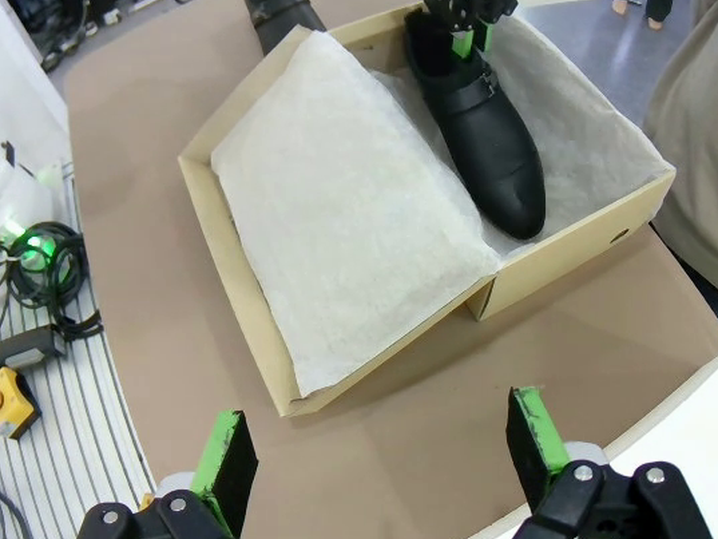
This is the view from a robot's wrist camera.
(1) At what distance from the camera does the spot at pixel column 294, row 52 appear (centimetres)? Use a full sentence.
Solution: From the viewpoint of this photo, the spot at pixel column 294, row 52 is 49.6 cm away.
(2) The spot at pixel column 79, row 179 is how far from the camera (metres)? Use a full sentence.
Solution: Looking through the camera, the spot at pixel column 79, row 179 is about 0.601 m away.
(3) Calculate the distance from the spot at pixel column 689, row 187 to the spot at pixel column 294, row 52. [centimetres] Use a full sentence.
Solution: The 3D distance between the spot at pixel column 689, row 187 and the spot at pixel column 294, row 52 comes to 51.9 cm.
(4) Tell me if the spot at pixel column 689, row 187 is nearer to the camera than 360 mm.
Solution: no
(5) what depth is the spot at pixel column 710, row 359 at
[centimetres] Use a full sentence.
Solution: From where the picture was taken, the spot at pixel column 710, row 359 is about 40.3 cm away.
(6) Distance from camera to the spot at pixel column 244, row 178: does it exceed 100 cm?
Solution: no
